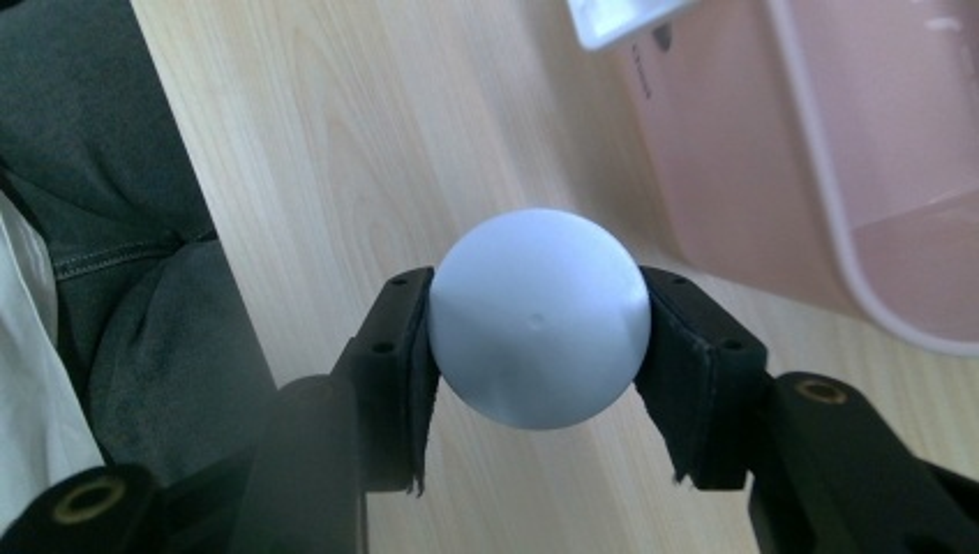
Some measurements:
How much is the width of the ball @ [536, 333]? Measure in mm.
Approximately 36 millimetres.

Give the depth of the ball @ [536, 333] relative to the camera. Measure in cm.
Approximately 7.8 centimetres.

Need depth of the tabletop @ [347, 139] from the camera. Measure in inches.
Approximately 8.9 inches.

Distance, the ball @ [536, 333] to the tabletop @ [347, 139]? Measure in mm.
Approximately 180 millimetres.

